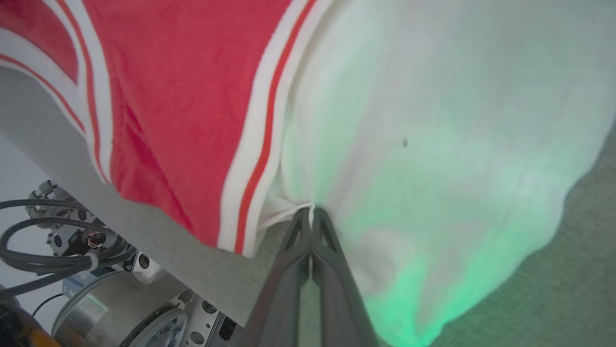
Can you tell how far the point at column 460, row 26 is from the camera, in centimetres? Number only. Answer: 6.9
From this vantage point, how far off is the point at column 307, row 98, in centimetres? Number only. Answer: 8.6
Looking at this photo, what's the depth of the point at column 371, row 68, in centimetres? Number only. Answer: 8.0
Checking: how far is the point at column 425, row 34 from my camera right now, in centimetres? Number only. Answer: 7.2
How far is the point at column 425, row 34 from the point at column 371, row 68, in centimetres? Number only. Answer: 1.8
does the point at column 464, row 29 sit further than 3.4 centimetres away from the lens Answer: yep
